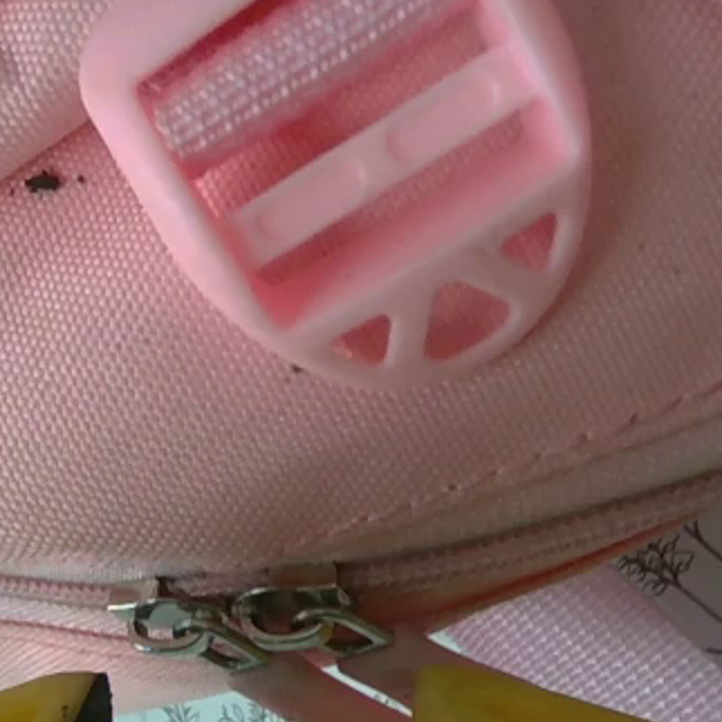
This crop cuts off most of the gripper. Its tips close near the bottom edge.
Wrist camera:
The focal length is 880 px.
left-right and up-down from the gripper's centerline to the pink buckle at column 355, row 178 = right: 1 cm / up: 6 cm
